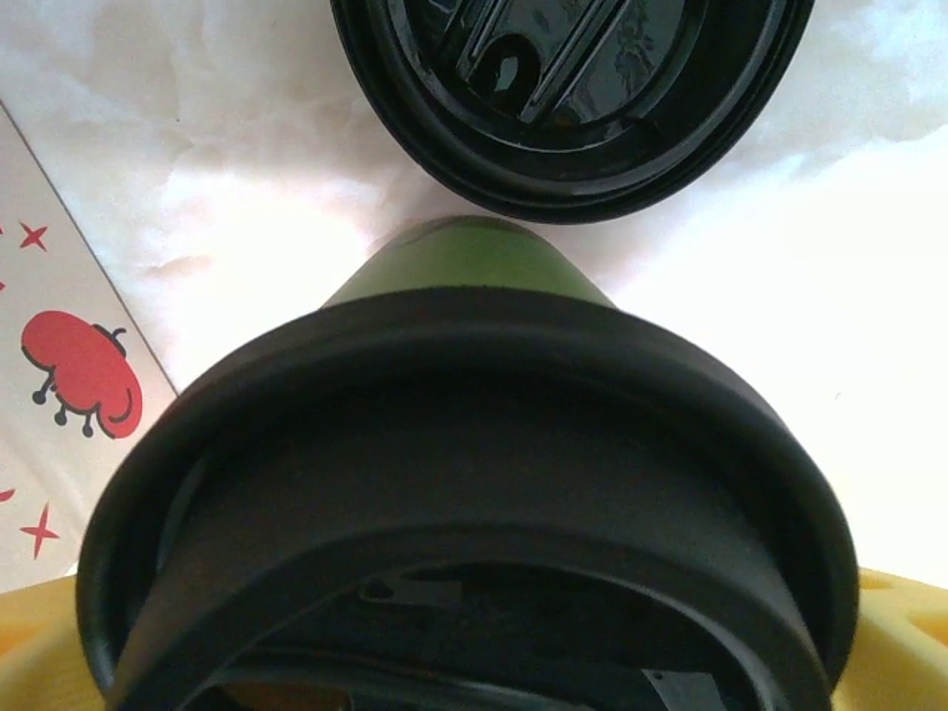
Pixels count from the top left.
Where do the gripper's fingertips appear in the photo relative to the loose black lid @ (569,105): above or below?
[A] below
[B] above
[A]

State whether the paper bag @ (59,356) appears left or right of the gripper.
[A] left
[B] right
[A]

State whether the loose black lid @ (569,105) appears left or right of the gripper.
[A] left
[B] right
[B]

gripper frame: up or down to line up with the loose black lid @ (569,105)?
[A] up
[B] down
[A]

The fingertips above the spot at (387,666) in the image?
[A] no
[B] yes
[B]

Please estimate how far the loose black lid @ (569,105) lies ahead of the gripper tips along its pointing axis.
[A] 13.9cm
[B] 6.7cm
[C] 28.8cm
[B]

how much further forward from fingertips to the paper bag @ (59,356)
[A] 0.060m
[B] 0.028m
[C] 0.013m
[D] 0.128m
[A]

